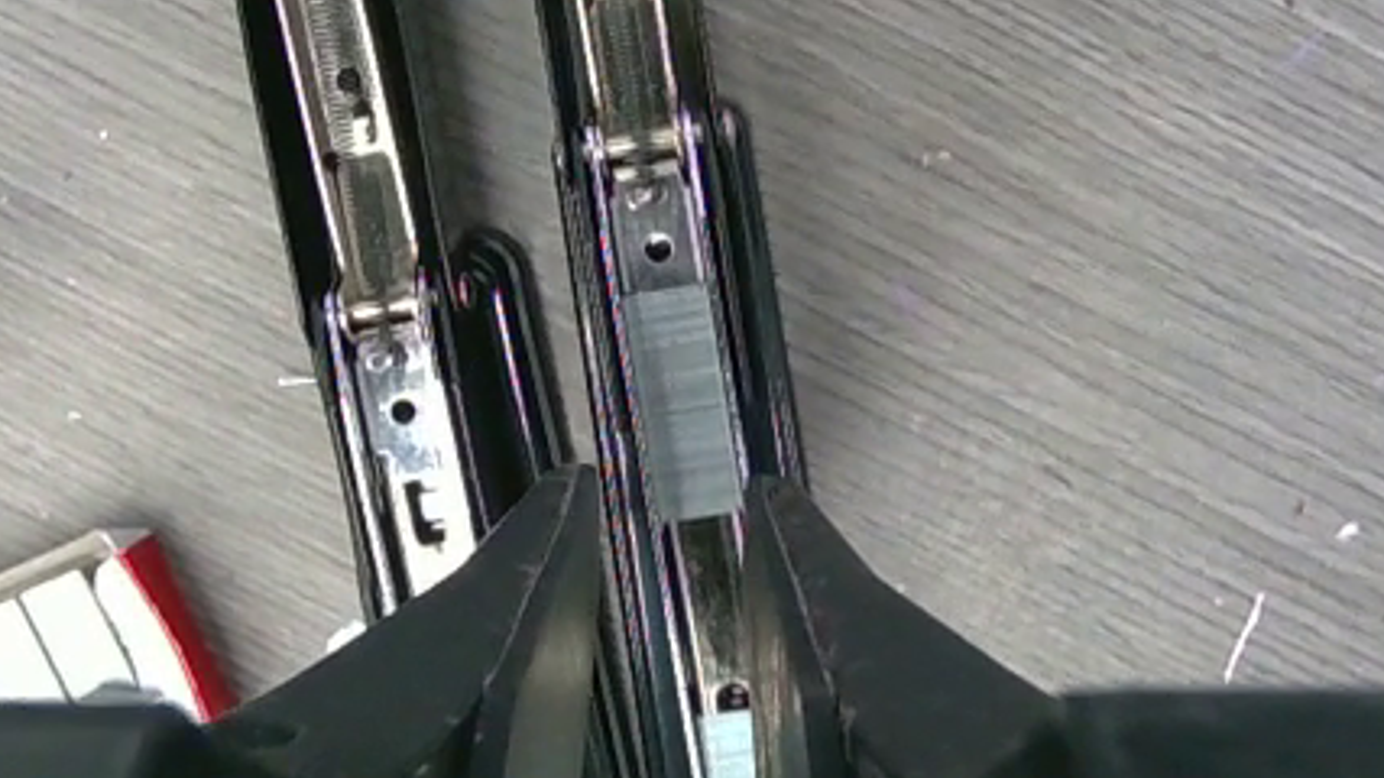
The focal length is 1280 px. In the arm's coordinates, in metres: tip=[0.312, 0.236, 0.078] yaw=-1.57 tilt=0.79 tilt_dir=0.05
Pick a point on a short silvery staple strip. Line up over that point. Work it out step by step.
Short silvery staple strip: at (685, 384)
Going straight down, the gripper lands at: (683, 451)
Offset right in the image: about 0.000 m
Offset up in the image: about 0.010 m
Image right, in the arm's axes = (cos(yaw), sin(yaw)) = (cos(-1.57), sin(-1.57)) = (0.001, -1.000)
Image up, in the arm's axes = (-sin(yaw), cos(yaw)) = (1.000, 0.001)
Move = offset right * image right + offset up * image up = 0.000 * (0.001, -1.000) + 0.010 * (1.000, 0.001) = (0.010, 0.000) m
New position = tip + move = (0.312, 0.236) + (0.010, 0.000) = (0.322, 0.236) m
Length of the move = sqrt(0.010^2 + 0.000^2) = 0.010 m
Lined up before the move (within 0.02 m)? 0.010 < 0.02, so yes
